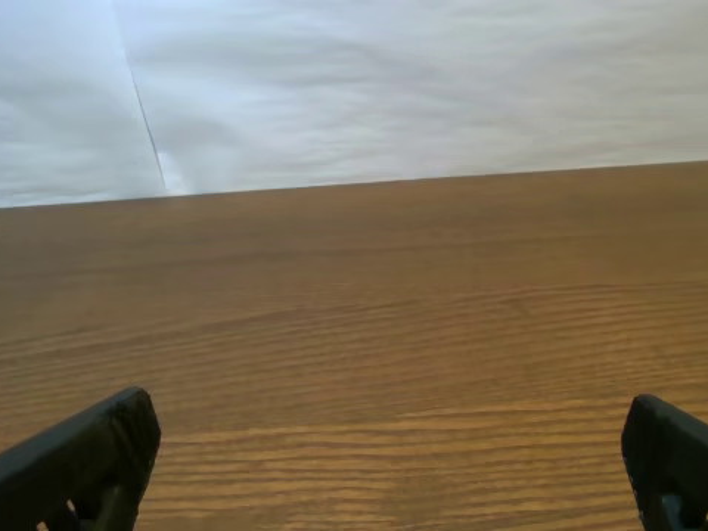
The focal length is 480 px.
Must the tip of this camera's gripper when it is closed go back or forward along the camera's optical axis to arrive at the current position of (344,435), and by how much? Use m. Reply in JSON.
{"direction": "forward", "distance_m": 0.201}

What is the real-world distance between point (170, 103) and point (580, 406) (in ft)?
1.737

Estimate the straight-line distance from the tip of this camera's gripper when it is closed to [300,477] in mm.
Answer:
205

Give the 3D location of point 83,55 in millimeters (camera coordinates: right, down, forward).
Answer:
(-292, -228, 545)

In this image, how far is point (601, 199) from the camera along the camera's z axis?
54.0cm

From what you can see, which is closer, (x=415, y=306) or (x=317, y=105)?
(x=415, y=306)

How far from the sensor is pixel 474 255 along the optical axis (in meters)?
0.460

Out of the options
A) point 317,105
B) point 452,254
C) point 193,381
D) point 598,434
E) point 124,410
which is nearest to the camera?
point 124,410

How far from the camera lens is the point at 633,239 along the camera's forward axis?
18.27 inches

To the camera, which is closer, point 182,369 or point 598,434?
point 598,434

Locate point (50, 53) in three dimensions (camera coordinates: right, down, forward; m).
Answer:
(-0.325, -0.228, 0.544)

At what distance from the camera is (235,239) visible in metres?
0.525

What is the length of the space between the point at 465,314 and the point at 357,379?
10.9 cm

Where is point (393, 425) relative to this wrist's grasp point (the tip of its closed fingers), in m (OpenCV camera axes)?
(0.017, 0.071, 0.204)

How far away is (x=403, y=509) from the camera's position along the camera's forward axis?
0.833ft

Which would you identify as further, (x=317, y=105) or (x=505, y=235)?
(x=317, y=105)

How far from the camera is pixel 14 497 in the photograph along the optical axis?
67 millimetres

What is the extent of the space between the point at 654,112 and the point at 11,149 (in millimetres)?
789

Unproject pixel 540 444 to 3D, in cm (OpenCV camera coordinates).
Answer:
(11.2, 10.8, 27.9)

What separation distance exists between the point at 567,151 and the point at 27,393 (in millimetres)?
617

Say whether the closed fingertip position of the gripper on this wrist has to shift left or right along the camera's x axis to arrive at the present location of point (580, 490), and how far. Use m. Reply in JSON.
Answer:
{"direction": "right", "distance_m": 0.116}

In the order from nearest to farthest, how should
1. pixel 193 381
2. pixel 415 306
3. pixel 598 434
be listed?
pixel 598 434, pixel 193 381, pixel 415 306

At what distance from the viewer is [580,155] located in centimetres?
61.2

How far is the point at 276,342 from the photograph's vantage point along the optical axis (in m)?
0.379

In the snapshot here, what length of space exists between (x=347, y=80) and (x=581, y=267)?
33.3 centimetres

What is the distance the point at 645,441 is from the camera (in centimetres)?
8.5

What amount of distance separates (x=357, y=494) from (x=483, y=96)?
0.475m
